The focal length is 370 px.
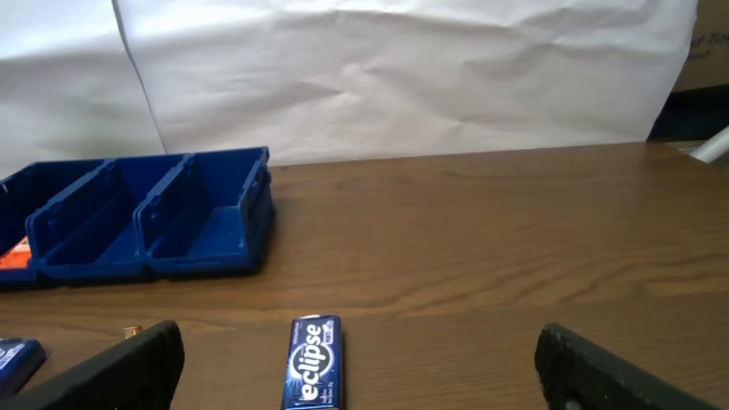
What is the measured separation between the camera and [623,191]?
495 mm

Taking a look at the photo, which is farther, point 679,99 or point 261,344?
point 679,99

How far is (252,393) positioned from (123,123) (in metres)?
0.49

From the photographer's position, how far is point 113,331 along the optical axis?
0.33 metres

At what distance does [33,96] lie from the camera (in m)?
0.55

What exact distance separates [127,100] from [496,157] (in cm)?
57.9

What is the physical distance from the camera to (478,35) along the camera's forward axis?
0.54 meters

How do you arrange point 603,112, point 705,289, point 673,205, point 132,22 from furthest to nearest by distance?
1. point 603,112
2. point 132,22
3. point 673,205
4. point 705,289

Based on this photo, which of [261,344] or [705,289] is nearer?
[261,344]

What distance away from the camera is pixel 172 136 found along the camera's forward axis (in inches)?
23.01

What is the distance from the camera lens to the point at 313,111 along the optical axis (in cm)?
57.4

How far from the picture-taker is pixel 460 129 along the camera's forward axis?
23.87 inches

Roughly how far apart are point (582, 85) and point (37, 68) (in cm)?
81.2

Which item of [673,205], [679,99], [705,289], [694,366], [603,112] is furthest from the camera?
[679,99]

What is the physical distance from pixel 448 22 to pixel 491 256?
33.8 centimetres

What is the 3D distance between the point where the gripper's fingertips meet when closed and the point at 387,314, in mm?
240

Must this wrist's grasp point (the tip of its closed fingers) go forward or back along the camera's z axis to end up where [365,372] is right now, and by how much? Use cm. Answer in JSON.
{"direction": "forward", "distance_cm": 18.0}

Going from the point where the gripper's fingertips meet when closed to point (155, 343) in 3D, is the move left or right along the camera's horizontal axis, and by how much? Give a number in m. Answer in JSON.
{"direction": "left", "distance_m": 0.047}

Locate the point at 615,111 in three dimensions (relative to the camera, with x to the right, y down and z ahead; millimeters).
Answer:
(418, -161, 610)

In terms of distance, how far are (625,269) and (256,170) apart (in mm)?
389

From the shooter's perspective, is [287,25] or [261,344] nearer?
[261,344]

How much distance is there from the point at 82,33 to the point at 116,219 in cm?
26.7

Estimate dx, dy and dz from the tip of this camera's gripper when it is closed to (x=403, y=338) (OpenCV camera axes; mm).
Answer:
(34, 76, 206)

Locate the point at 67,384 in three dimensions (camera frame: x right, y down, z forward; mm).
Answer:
(-49, 29, 62)

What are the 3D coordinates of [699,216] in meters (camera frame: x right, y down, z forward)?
(0.397, 0.010, 0.435)

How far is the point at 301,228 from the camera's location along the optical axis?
0.46m

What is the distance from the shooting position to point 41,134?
0.58m
